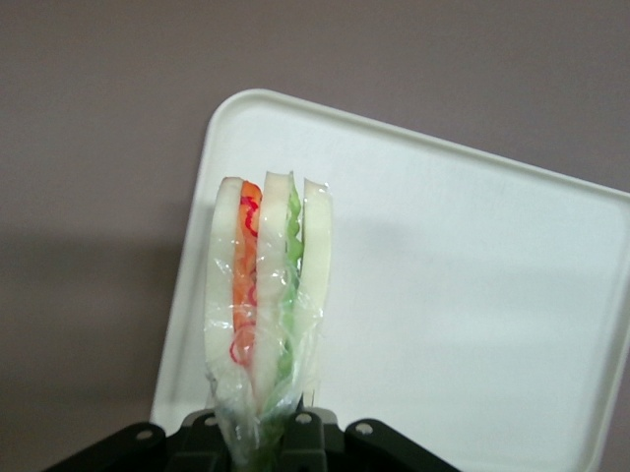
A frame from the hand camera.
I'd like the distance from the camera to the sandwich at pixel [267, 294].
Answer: I'd say 12.9 centimetres.
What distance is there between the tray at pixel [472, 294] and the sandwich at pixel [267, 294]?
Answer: Straight line: 23.8 centimetres.
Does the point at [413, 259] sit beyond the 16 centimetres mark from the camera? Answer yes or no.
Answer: yes
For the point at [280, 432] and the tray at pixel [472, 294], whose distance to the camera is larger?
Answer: The tray at pixel [472, 294] sits farther back.
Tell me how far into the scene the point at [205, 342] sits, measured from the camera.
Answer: Somewhere near 12.5 centimetres.
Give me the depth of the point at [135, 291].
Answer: Its depth is about 26.8 centimetres.
